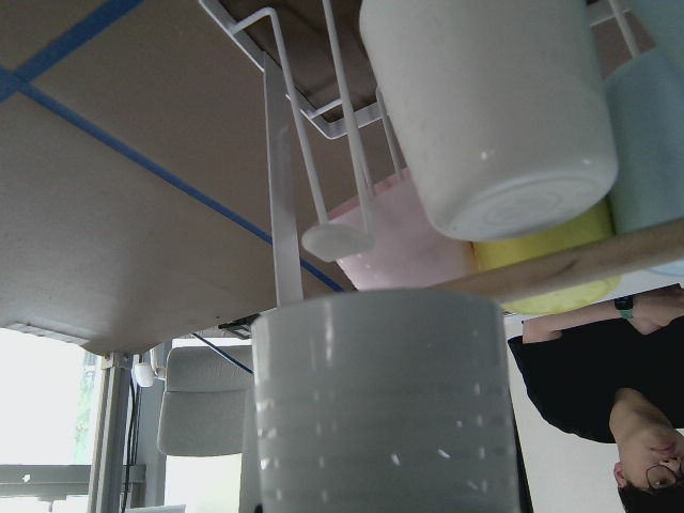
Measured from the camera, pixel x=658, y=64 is 204 mm away.
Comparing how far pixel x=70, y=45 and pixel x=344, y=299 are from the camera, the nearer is pixel x=344, y=299.
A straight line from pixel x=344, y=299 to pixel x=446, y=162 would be 63 mm long.
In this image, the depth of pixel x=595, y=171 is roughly 135 mm.
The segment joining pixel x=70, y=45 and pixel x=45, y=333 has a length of 510 mm.
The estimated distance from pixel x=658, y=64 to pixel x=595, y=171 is 108 mm.
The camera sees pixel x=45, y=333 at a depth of 656 mm.
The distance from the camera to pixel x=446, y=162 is 142 mm.
